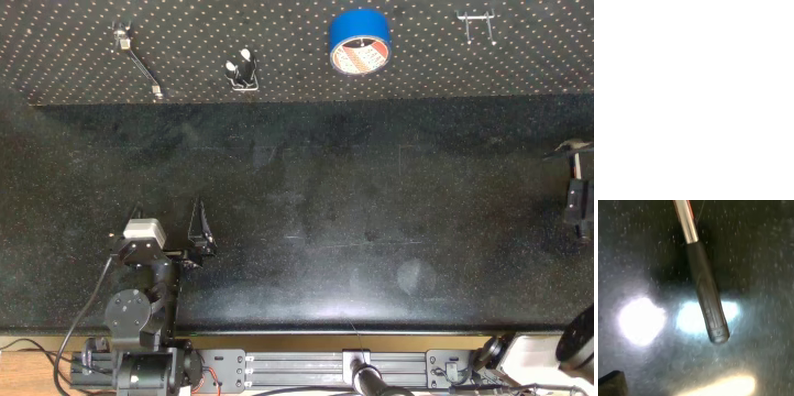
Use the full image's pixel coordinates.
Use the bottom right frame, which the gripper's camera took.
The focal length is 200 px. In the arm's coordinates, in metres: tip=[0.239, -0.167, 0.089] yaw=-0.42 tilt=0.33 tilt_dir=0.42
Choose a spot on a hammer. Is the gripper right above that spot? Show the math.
Hammer: at (703, 280)
Where the gripper would land: (706, 313)
Gap right in the picture ~ -0.002 m
Gap up in the picture ~ 0.032 m
Picture right, in the arm's axes = (cos(yaw), sin(yaw)) = (cos(-0.42), sin(-0.42)) = (0.913, -0.408)
Picture up, in the arm's axes = (-sin(yaw), cos(yaw)) = (0.408, 0.913)
Move = gap right * picture right + gap up * picture up = -0.002 * (0.913, -0.408) + 0.032 * (0.408, 0.913) = (0.011, 0.030) m
Target = tip + move = (0.239, -0.167) + (0.011, 0.030) = (0.250, -0.137) m
Distance to move = sqrt(0.011**2 + 0.030**2) = 0.032 m
Lined up (within 0.02 m)? 0.032 >= 0.02, so no
